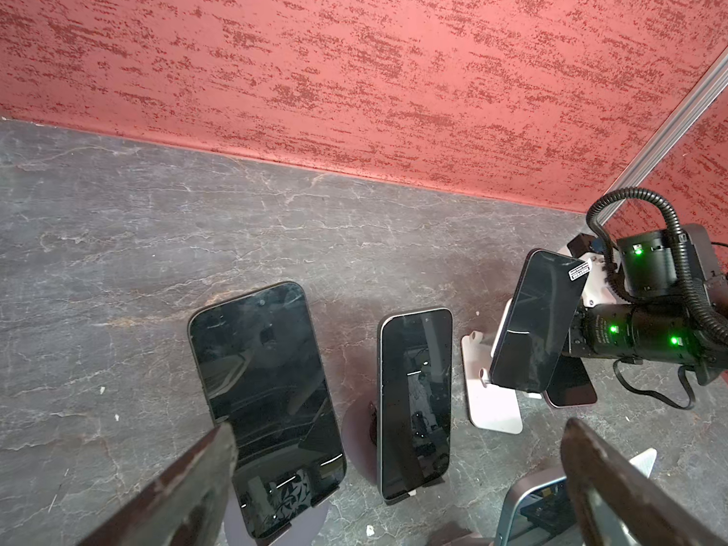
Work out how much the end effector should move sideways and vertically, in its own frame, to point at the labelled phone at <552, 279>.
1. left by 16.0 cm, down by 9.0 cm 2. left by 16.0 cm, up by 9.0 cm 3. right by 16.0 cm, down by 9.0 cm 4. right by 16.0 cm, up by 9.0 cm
3. right by 16.0 cm, down by 9.0 cm
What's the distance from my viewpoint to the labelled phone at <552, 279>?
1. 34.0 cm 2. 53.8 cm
1. 34.0 cm
